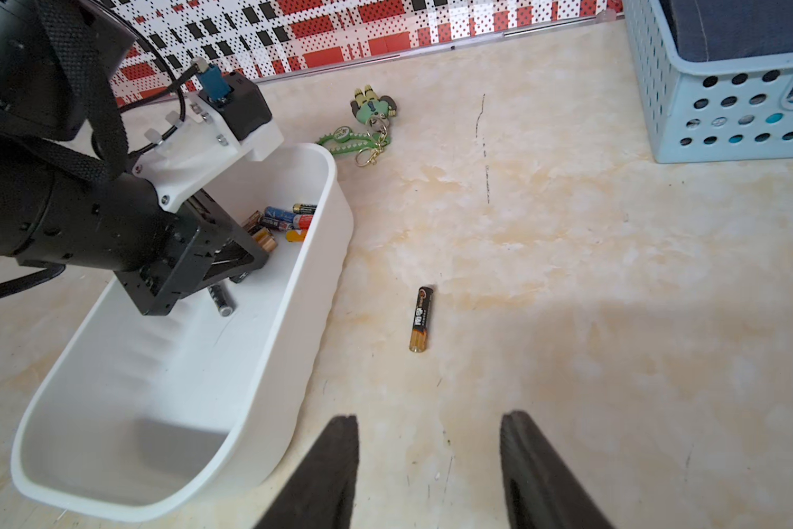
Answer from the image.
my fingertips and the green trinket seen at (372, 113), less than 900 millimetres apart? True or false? True.
